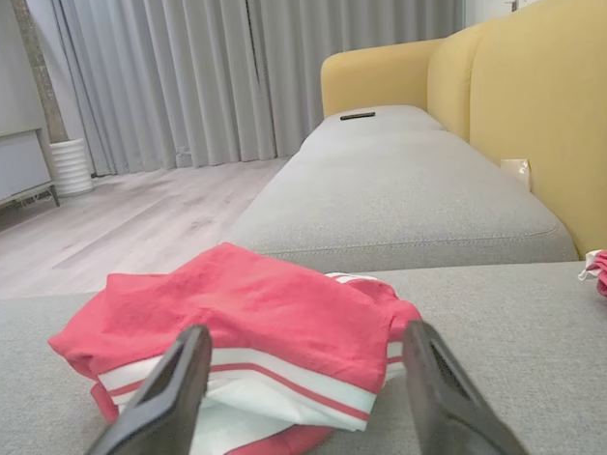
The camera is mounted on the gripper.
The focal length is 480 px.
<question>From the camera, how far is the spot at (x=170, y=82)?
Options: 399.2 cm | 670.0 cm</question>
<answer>399.2 cm</answer>
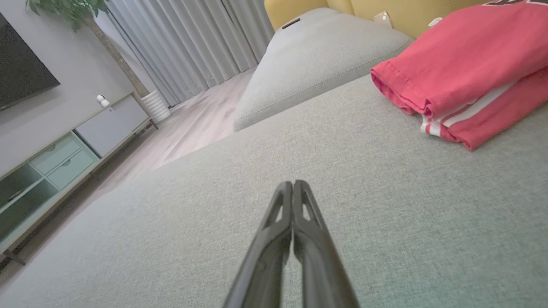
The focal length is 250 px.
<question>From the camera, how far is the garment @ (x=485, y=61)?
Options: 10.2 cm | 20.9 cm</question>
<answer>20.9 cm</answer>
